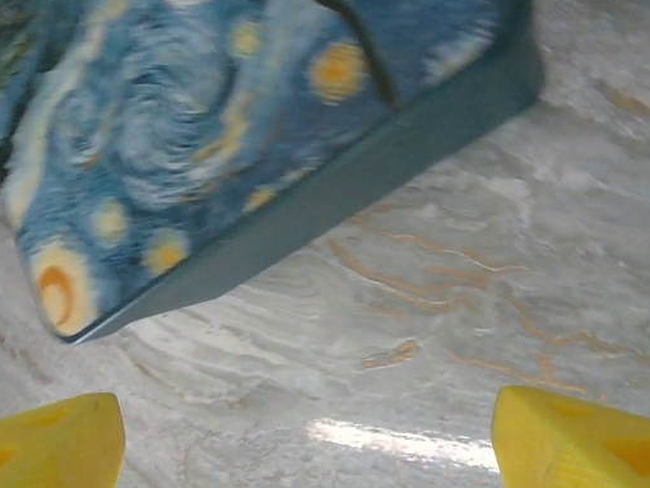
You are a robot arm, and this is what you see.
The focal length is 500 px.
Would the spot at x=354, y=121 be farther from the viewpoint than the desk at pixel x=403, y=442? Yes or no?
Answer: no
